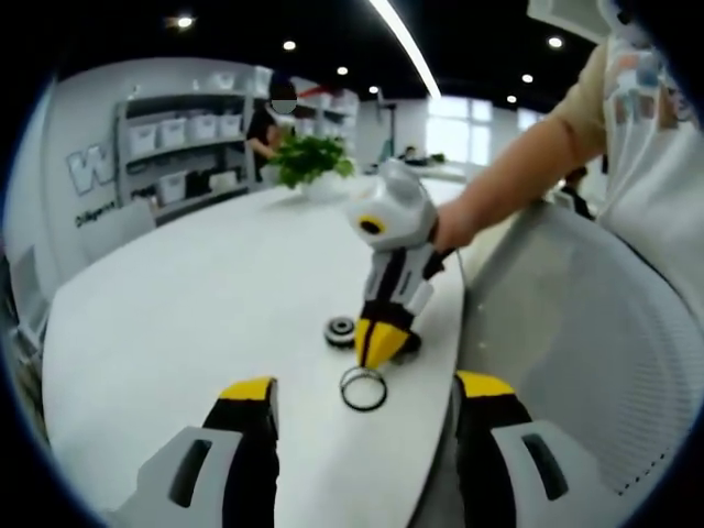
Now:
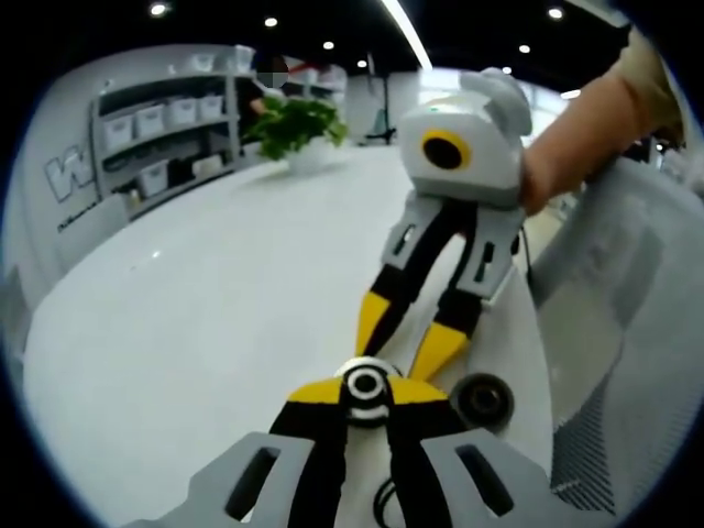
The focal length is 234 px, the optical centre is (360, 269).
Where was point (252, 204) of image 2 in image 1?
[273, 226]
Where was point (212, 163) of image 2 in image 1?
[228, 179]
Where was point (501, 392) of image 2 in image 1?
[413, 339]
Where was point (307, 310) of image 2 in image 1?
[315, 297]
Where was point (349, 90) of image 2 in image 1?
[360, 115]
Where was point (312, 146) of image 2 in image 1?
[323, 178]
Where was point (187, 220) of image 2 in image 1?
[218, 233]
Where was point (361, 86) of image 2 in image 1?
[370, 113]
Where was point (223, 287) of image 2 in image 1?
[260, 283]
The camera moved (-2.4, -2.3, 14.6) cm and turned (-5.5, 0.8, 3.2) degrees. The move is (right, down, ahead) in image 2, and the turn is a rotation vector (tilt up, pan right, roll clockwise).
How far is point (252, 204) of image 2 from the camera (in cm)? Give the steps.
In image 1: (273, 226)
Lens distortion: too large to triangulate
Depth by eye ≈ 49.9 cm
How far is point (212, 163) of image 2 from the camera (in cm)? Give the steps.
In image 1: (228, 179)
Lens distortion: too large to triangulate
Depth by eye ≈ 188.1 cm
